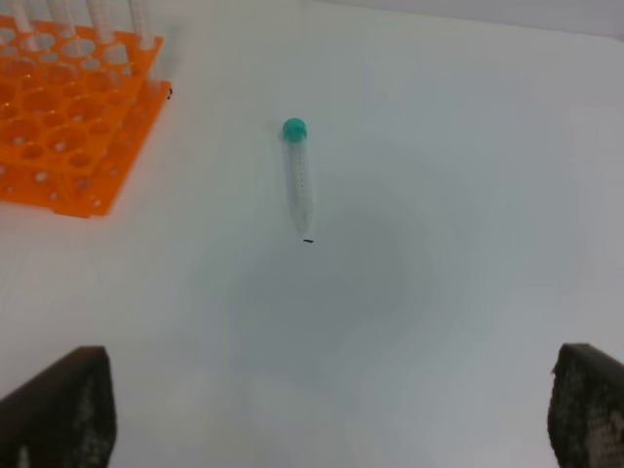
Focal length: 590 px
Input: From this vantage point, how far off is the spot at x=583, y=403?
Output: 0.104 m
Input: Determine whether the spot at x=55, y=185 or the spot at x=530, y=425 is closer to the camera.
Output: The spot at x=530, y=425
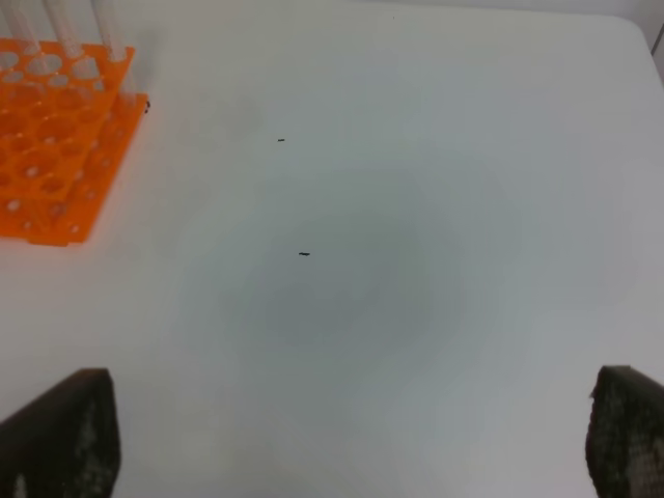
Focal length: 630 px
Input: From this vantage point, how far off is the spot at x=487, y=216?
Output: 0.495 m
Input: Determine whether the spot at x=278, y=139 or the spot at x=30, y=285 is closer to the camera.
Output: The spot at x=30, y=285
